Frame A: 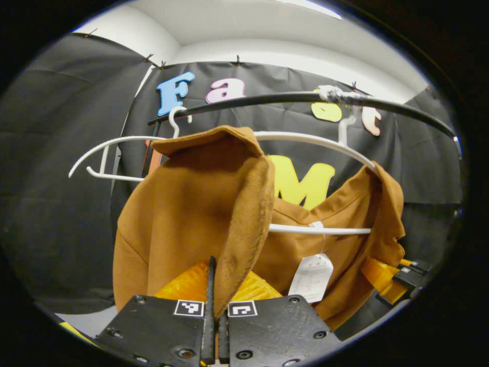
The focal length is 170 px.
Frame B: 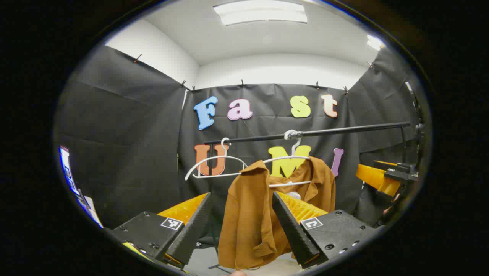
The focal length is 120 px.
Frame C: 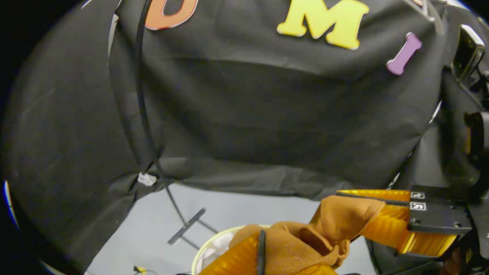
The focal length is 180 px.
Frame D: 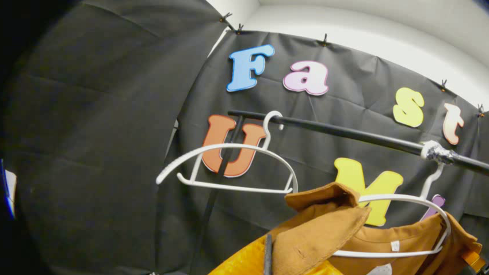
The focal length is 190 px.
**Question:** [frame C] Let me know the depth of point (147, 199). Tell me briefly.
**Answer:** The camera's distance to point (147, 199) comes out to 990 mm.

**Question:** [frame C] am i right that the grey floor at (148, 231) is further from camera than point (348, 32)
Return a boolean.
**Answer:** true

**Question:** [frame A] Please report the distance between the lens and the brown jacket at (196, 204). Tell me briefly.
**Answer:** The depth of the brown jacket at (196, 204) is 107 mm.

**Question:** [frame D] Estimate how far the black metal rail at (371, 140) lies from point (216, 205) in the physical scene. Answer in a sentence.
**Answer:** The direct distance between point (216, 205) and the black metal rail at (371, 140) works out to 782 mm.

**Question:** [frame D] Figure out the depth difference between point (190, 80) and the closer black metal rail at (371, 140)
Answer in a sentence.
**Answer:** Seen from the camera, point (190, 80) lies further off than the black metal rail at (371, 140) by about 762 mm.

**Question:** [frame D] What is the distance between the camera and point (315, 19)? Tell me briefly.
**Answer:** The camera depth at point (315, 19) is 1230 mm.

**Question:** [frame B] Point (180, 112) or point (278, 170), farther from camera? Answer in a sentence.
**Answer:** Comparing point (180, 112) with point (278, 170), the object at greater depth is point (180, 112).

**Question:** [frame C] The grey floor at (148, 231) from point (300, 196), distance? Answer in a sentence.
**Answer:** As the crow flies, the grey floor at (148, 231) to point (300, 196) is 960 mm.

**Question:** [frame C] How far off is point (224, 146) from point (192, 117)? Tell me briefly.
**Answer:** The estimated distance from point (224, 146) to point (192, 117) is 241 mm.

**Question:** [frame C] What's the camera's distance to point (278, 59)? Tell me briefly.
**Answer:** From the lens, point (278, 59) is about 638 mm away.

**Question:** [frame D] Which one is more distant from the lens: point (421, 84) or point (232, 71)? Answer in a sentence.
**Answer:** Of the two, point (421, 84) and point (232, 71), the farther is point (232, 71).

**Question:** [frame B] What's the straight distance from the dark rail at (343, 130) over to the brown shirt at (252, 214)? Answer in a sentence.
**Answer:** distance from the dark rail at (343, 130) to the brown shirt at (252, 214) is roughly 369 mm

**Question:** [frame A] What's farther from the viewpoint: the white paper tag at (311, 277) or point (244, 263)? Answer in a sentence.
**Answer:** Of the white paper tag at (311, 277) and point (244, 263), the more remote from the camera is the white paper tag at (311, 277).

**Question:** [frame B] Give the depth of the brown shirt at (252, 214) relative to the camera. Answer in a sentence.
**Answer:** The brown shirt at (252, 214) lies at roughly 277 mm from the camera.

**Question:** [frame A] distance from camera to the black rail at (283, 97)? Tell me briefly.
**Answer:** The black rail at (283, 97) sits 184 mm from the camera.

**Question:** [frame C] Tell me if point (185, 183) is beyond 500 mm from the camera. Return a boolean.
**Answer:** true

